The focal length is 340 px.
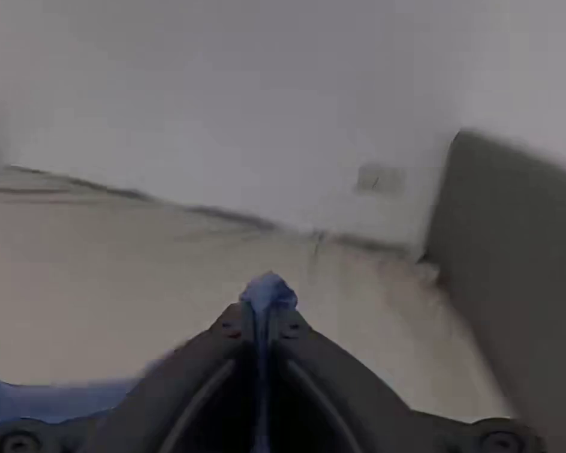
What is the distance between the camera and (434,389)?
70.4cm

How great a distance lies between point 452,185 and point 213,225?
898mm

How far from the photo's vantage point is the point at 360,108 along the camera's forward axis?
116.7cm

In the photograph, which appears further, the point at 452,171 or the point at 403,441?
the point at 452,171

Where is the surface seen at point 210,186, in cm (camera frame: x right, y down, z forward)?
(-28.7, -15.3, 131.6)

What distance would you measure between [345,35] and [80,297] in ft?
3.823

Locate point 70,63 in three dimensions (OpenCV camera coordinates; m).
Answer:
(-0.893, -0.654, 1.124)

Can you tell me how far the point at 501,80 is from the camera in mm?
1072

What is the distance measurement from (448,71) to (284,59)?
0.620m

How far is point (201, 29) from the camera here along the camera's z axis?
1069 millimetres

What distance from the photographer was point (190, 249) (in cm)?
108.3

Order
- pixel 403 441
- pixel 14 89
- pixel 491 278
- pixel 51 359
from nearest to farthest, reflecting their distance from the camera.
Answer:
pixel 403 441, pixel 51 359, pixel 491 278, pixel 14 89

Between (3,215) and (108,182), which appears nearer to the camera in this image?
(3,215)

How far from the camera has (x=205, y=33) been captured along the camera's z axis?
3.531ft

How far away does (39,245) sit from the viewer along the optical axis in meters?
0.864

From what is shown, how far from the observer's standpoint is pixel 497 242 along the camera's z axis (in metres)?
0.819

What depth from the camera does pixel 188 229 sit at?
120.6 centimetres

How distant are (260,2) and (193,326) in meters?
1.062

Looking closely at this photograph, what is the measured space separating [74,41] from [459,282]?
5.574ft

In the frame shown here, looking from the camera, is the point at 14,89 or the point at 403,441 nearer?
the point at 403,441

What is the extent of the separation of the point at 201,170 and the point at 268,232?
358 millimetres

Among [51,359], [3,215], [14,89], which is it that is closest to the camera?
[51,359]

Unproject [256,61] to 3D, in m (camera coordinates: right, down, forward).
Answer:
(-0.091, -0.584, 1.113)
